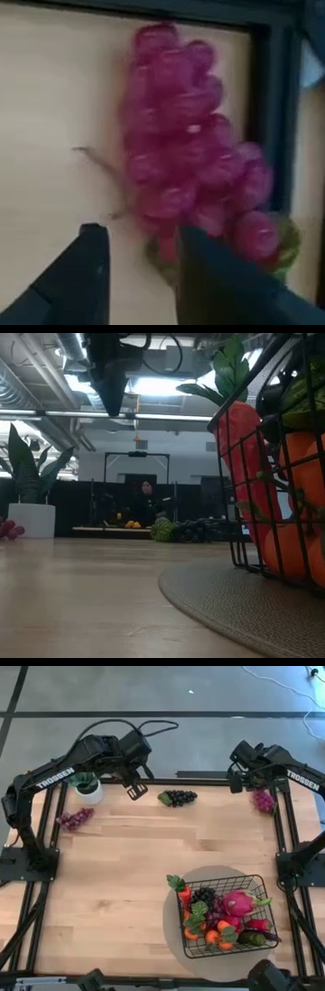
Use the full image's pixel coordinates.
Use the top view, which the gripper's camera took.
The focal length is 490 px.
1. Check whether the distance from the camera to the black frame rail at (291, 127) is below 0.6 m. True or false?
true
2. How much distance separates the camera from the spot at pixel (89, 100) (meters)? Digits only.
0.236
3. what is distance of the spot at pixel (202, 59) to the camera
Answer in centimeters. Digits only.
22.0
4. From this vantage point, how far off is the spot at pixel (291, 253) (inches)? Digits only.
9.1
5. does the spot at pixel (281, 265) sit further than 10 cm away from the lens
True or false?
true
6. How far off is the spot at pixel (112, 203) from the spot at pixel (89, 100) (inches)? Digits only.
2.0
